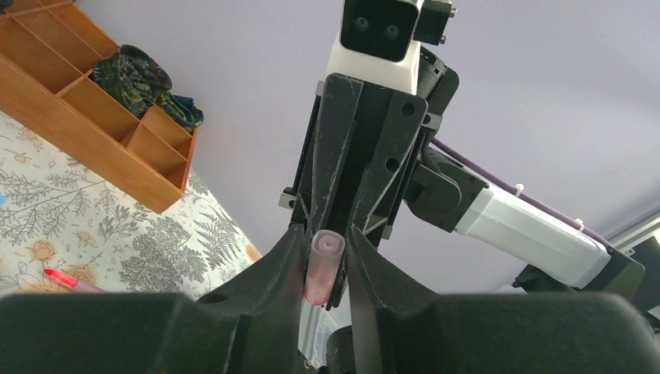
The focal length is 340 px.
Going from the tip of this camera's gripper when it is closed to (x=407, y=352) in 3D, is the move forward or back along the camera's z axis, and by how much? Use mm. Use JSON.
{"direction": "back", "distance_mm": 99}

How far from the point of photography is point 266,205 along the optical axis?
71.1 centimetres

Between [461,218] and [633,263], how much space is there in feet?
0.629

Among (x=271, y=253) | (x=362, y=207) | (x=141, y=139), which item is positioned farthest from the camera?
(x=141, y=139)

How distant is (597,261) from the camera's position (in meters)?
0.347

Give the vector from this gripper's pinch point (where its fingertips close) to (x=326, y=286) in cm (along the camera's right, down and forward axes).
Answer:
(0.0, 2.2, -0.6)

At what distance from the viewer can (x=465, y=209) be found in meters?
0.307

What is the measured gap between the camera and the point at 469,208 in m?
0.307

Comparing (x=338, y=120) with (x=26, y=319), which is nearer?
(x=26, y=319)

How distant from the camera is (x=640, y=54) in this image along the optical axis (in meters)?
0.624

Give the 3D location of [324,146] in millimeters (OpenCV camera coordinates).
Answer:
(-4, -25, 186)

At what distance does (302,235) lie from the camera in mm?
133

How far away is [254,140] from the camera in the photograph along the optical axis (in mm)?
685

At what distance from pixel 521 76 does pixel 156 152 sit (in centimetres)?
66.5

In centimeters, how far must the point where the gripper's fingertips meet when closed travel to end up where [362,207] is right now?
3.1

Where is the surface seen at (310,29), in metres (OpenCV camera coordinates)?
(-0.040, -0.308, 0.640)

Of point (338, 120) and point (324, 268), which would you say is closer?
point (324, 268)

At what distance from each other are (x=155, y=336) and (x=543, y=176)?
0.790 meters

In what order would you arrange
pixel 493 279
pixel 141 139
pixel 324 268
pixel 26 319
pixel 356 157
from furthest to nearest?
1. pixel 493 279
2. pixel 141 139
3. pixel 356 157
4. pixel 324 268
5. pixel 26 319

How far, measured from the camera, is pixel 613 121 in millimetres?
650

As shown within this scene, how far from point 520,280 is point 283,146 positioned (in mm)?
475

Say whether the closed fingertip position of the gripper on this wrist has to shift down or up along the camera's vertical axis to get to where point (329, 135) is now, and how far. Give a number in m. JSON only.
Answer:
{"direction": "up", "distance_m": 0.050}

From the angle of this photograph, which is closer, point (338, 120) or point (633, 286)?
point (338, 120)

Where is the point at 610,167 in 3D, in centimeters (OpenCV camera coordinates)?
(56.4, -4.6, 66.8)

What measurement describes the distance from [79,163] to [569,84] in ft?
2.678

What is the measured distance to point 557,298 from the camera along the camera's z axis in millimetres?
35

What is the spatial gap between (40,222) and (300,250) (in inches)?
12.54
